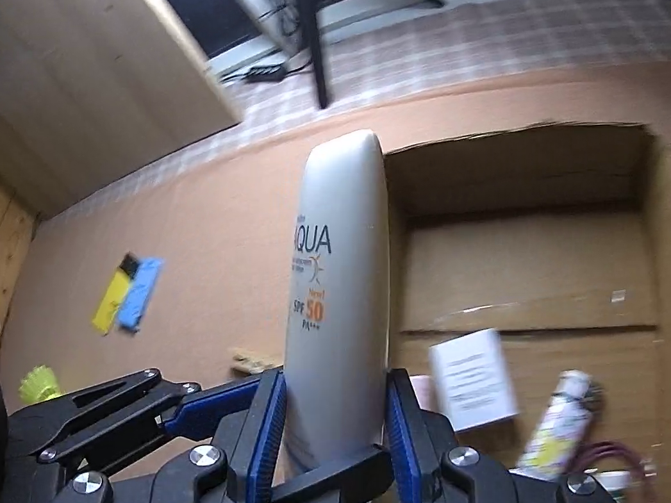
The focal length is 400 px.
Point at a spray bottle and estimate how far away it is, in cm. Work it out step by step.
Pixel: (336, 348)
Opposite edges: (289, 300), (388, 304)
Size in pixels = sqrt((388 - 289)^2 + (304 - 300)^2) = 99 px
True size: about 2.9 cm
Distance from the camera = focal length * true size / size in pixels = 400 * 2.9 / 99 = 11.7 cm
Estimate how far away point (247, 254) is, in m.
0.330
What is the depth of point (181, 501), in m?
0.063
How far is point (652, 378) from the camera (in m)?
0.153
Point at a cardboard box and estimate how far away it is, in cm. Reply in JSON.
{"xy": [563, 238], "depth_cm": 20.5}
